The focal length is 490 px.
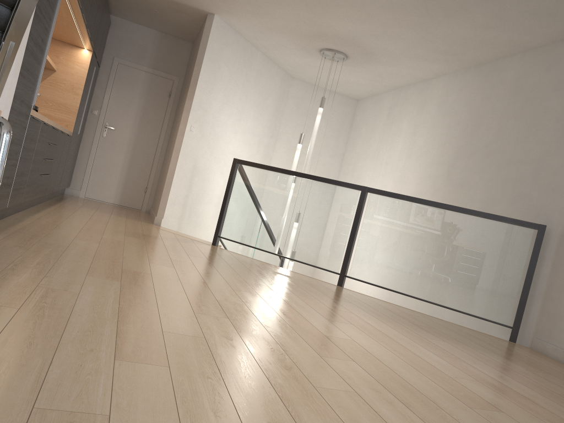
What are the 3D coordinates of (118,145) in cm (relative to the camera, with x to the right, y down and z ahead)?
(-245, -99, 731)

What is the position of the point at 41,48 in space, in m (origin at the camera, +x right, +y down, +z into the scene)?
(-1.65, -1.12, 3.34)

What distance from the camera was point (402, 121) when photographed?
6782 millimetres

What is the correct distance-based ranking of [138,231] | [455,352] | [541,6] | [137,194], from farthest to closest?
[137,194] → [138,231] → [541,6] → [455,352]

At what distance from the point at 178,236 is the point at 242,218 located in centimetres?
77

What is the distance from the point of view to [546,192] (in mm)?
4191

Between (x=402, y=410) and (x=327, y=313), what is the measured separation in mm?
1450

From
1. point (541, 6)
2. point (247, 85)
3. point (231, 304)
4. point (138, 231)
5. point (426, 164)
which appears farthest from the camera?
point (247, 85)

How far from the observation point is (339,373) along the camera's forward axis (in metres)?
2.04

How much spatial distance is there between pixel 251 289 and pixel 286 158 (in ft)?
16.1

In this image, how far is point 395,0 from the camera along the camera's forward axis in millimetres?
4471

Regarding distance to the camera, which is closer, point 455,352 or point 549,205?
point 455,352

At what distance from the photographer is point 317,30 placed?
5.69 meters

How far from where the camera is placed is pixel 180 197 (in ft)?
20.5

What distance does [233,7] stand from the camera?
222 inches

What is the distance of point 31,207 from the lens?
4.70 meters

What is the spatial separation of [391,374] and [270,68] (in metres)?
5.94

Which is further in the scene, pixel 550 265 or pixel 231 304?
pixel 550 265

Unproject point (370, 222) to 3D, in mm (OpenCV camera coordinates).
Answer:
(854, 103, 4692)

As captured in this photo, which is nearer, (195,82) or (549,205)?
(549,205)

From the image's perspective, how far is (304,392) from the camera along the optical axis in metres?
1.73

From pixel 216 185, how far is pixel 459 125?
327 cm

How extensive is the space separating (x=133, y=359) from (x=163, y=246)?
2.83 metres
